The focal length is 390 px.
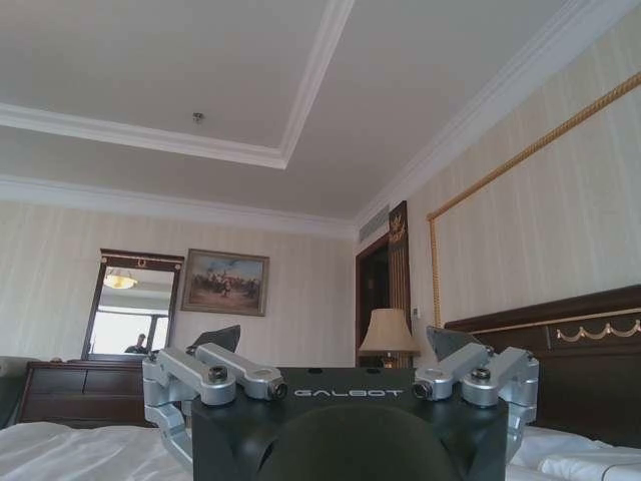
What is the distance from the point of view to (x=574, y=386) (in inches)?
59.52

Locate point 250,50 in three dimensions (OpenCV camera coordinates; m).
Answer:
(-0.374, -1.096, 2.218)

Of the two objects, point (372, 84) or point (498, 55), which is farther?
point (372, 84)

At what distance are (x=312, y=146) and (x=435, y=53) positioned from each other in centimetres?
113.2

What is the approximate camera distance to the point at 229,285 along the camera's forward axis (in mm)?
3794

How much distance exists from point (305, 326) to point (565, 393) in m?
2.576

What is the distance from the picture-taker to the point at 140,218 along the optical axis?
12.335ft

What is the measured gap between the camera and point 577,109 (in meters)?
1.710

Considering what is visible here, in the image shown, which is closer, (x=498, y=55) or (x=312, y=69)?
(x=498, y=55)

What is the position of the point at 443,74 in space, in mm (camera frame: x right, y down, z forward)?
(717, -957, 2213)

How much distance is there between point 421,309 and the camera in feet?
9.153

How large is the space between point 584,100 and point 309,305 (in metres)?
2.856

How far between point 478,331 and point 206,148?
7.675 ft

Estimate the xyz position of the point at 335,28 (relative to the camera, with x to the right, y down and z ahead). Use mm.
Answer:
(93, -1091, 1980)

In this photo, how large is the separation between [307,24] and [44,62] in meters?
1.612

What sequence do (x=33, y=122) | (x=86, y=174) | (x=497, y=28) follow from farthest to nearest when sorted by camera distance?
(x=86, y=174)
(x=33, y=122)
(x=497, y=28)

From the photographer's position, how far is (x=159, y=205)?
3.846m

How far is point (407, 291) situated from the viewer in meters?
3.016

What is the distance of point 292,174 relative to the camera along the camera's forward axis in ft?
11.039

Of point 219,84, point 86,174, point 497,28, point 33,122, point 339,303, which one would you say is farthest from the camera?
point 339,303

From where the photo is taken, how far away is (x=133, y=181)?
354.7 cm

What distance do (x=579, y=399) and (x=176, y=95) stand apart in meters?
2.730

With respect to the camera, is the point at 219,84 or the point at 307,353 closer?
the point at 219,84
